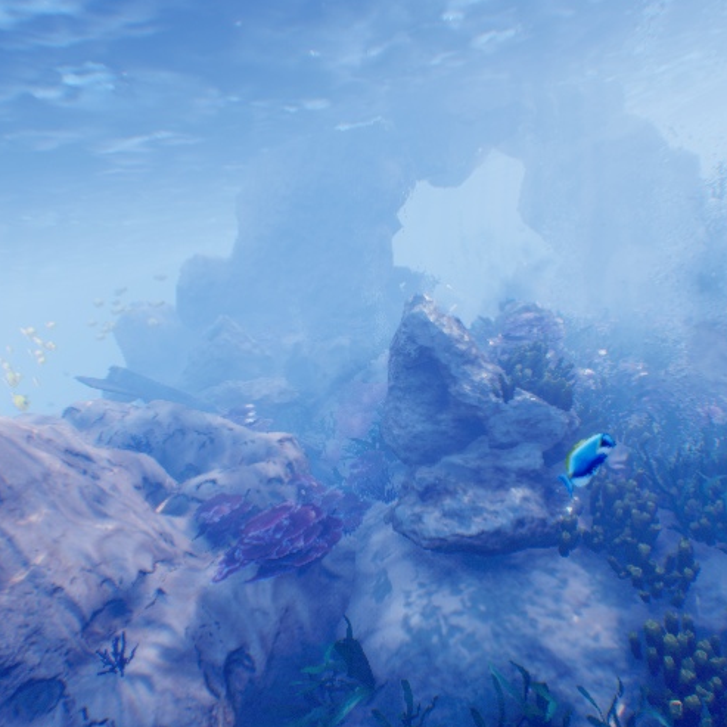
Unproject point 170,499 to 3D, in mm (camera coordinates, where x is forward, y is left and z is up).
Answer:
(9795, 3960, -2835)

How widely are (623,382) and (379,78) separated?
1514cm

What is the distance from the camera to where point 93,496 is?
815 cm

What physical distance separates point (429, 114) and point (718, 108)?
148 ft

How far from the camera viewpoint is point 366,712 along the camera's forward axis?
19.9 feet

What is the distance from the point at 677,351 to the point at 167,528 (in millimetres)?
16870

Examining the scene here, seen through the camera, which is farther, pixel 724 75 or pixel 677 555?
pixel 724 75

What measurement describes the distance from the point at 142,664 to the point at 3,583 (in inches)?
80.0

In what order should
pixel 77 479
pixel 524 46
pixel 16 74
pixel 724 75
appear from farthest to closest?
1. pixel 724 75
2. pixel 524 46
3. pixel 16 74
4. pixel 77 479

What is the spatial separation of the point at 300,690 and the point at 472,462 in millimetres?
4883

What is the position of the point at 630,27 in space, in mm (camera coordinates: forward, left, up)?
(20652, -11519, 14347)

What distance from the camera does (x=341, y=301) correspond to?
27041mm

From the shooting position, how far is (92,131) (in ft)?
60.2

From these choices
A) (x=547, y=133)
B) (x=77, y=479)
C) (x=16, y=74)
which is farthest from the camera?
(x=547, y=133)

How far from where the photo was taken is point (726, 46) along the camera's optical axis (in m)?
27.1

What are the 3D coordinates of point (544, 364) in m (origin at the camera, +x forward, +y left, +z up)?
(10.58, -4.16, -0.06)

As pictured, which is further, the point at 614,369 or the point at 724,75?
the point at 724,75

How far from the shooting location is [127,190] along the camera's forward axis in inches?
1070

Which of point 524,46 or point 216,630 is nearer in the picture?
point 216,630

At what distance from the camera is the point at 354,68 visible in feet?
59.8

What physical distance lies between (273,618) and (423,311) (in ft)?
23.0

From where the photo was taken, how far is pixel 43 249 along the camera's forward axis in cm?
3768

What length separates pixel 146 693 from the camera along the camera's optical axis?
5717 millimetres
